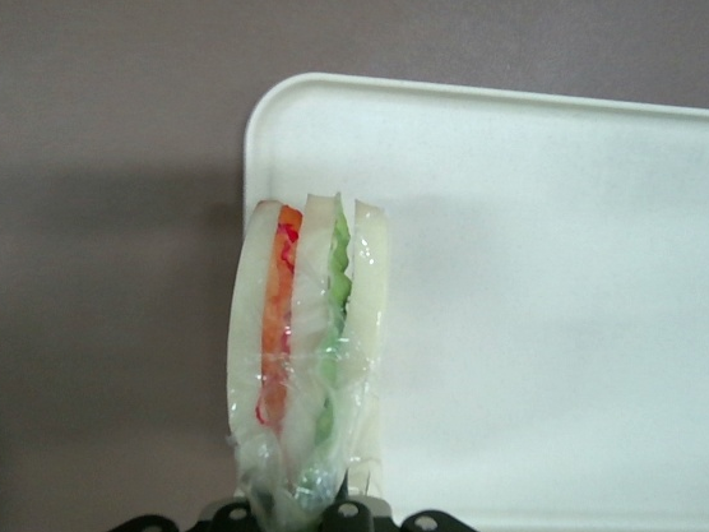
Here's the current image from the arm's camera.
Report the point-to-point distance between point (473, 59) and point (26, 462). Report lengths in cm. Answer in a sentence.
That's roughly 33.4 cm.
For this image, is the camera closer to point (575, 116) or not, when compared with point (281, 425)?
no
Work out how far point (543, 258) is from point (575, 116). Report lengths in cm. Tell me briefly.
Somewhere around 7.5 cm.
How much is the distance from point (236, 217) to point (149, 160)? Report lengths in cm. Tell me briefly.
Around 5.0 cm, point to point.
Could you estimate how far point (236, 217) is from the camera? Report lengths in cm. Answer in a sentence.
That's 25.8 cm.
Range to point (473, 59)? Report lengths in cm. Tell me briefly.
Approximately 24.2 cm.
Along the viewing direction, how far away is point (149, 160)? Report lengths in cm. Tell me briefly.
Roughly 25.0 cm from the viewpoint.
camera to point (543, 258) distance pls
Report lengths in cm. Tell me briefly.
Close to 26.7 cm.
